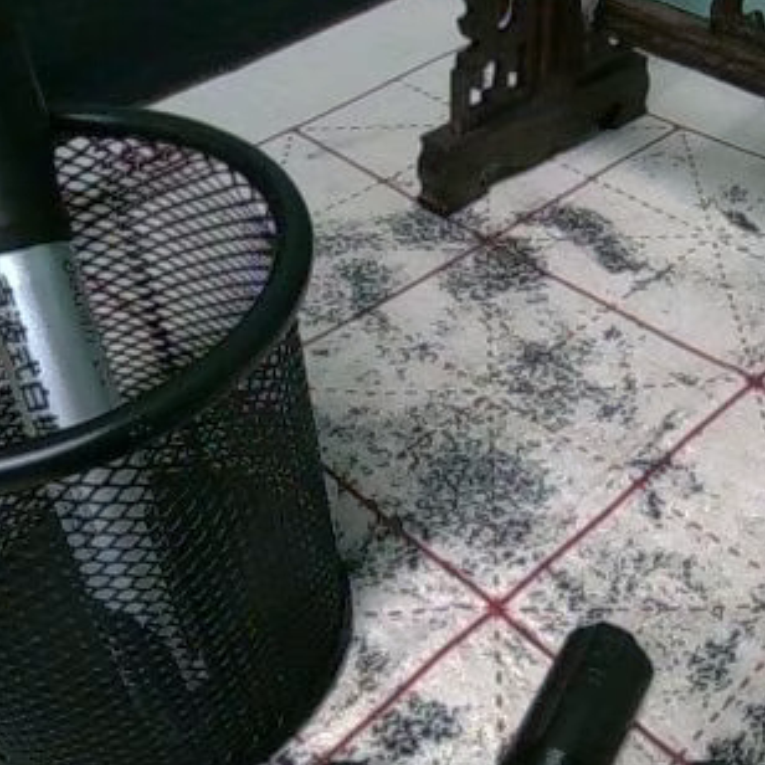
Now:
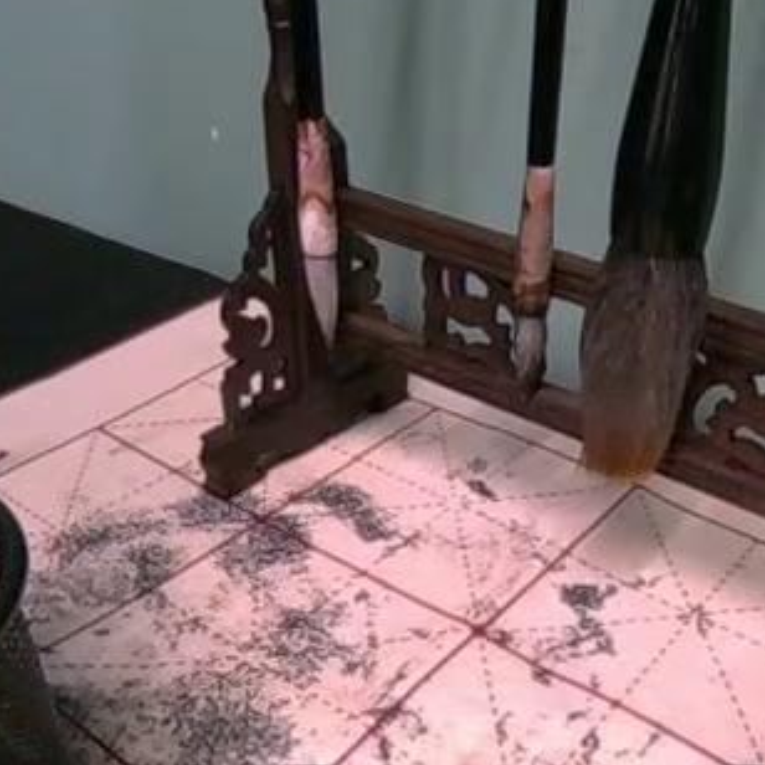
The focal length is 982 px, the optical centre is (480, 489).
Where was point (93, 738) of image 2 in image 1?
[324, 468]
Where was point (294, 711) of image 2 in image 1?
[546, 456]
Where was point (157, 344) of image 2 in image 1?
[350, 38]
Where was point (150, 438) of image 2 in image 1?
[352, 143]
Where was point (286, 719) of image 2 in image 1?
[538, 463]
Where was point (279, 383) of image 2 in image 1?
[512, 78]
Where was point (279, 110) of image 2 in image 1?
out of view
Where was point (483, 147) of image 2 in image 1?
out of view
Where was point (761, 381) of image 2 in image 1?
out of view
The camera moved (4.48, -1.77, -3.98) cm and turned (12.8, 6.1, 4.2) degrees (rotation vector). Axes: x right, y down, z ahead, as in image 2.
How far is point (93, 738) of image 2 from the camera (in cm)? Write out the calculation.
Match in image 1: (324, 468)
Lens distortion: small
Corrected for the turn = (324, 468) rotated by (-12.8, -6.1, -4.2) degrees = (217, 708)
Disparity in x = 217 − 93 = 124 px
Pixels from centre = 217 − 480 = -263 px
Depth = (focal length × move right − pixels from centre × move ahead) ÷ disparity = (982 × 4.48 − (-263) × (-3.98)) ÷ 124 = (4399.36 − 1046.74) ÷ 124 = 3352.62 ÷ 124 = 27.0 cm
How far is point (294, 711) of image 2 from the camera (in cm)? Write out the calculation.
Match in image 1: (546, 456)
Lens distortion: small
Corrected for the turn = (546, 456) rotated by (-12.8, -6.1, -4.2) degrees = (447, 677)
Disparity in x = 447 − 294 = 153 px
Pixels from centre = 447 − 480 = -33 px
Depth = (focal length × move right − pixels from centre × move ahead) ÷ disparity = (982 × 4.48 − (-33) × (-3.98)) ÷ 153 = (4399.36 − 131.34) ÷ 153 = 4268.02 ÷ 153 = 27.9 cm
